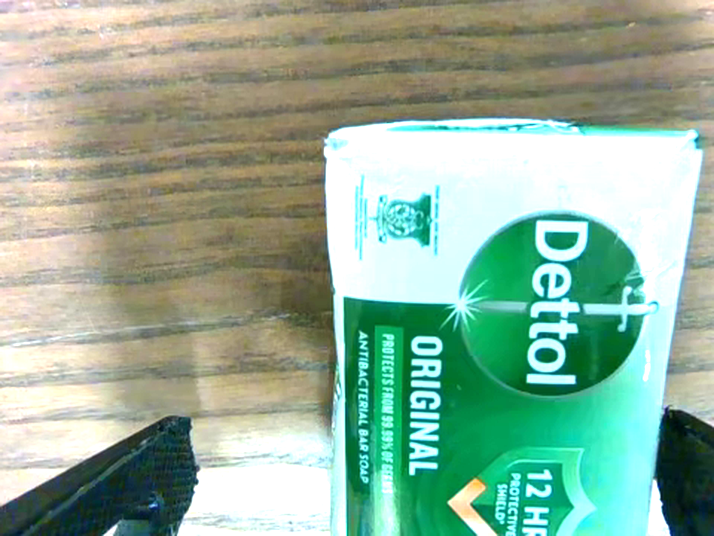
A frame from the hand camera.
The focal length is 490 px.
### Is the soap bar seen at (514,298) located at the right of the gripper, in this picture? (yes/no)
yes

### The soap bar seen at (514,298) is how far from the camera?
6.9 cm

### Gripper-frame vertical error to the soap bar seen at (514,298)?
up 3.8 cm

